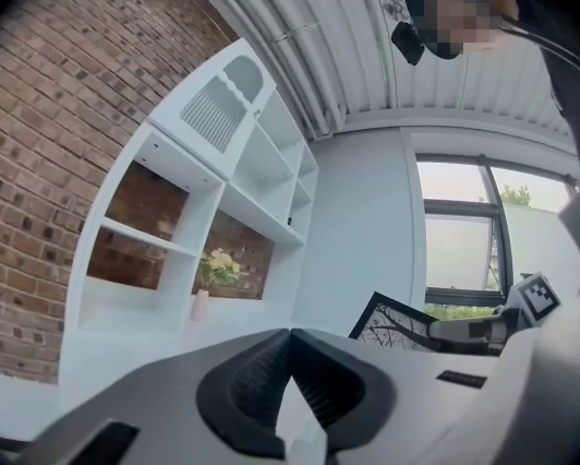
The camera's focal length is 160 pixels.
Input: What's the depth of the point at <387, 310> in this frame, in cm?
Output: Around 23.1 centimeters
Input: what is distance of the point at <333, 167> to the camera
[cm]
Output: Around 159.8 centimeters
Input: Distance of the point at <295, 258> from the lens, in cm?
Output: Around 105.8 centimeters
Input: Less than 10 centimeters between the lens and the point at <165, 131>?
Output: Nope
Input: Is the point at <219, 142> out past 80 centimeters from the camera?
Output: Nope
